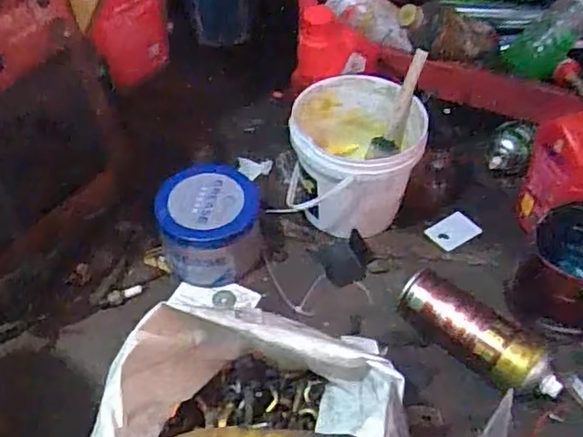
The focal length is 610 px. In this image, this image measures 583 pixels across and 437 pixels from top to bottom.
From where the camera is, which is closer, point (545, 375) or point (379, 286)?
point (545, 375)

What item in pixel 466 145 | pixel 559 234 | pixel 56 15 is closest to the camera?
pixel 56 15

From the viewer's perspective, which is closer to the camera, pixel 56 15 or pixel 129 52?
pixel 56 15

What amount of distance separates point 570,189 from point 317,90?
1.089 feet

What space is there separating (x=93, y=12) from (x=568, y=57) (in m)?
0.657

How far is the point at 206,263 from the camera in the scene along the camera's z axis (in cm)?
73.6

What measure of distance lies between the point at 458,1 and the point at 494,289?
1.448 ft

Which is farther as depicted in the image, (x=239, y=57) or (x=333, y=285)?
(x=239, y=57)

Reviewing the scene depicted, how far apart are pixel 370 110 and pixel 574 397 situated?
0.419 m

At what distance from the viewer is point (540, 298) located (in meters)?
0.704

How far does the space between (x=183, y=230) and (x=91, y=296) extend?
0.151 m

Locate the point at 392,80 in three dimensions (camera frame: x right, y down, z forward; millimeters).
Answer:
(130, -177, 787)

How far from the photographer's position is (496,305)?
2.409 feet

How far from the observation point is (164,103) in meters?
1.043

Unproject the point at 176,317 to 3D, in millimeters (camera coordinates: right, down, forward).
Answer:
(-95, 81, 508)

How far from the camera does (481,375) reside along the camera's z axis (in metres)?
0.653

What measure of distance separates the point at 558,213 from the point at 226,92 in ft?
1.917

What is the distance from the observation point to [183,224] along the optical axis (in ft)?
2.322

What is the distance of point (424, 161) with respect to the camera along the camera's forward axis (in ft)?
2.632

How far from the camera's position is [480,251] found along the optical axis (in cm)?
78.1

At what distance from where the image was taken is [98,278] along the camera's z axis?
0.785 meters

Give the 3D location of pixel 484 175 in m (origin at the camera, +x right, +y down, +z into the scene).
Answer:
(0.273, -0.060, 0.865)

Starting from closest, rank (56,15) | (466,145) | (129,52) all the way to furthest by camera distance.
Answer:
(56,15), (466,145), (129,52)
